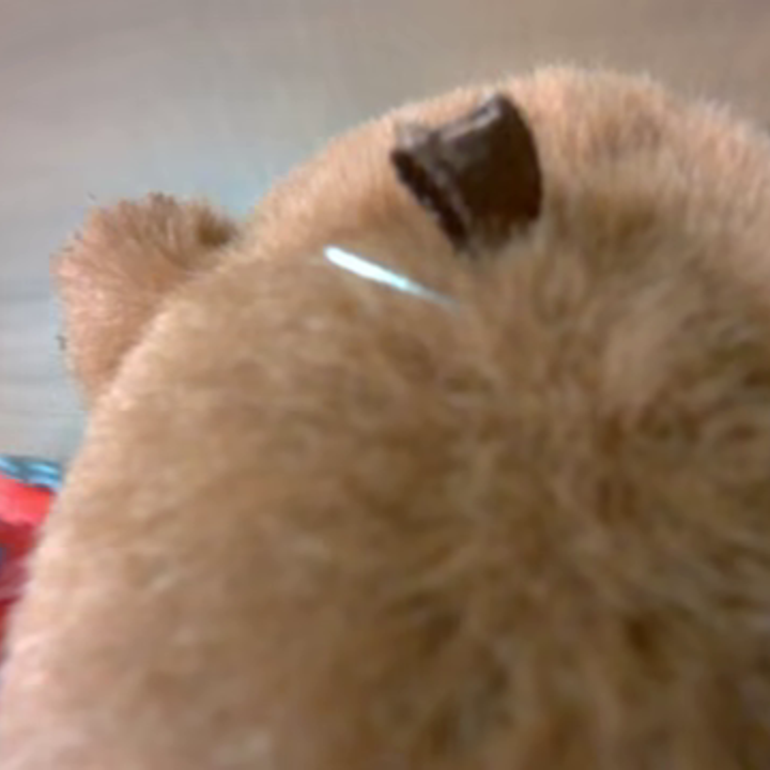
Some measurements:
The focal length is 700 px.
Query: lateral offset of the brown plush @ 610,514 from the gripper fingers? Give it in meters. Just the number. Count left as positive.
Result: -0.013
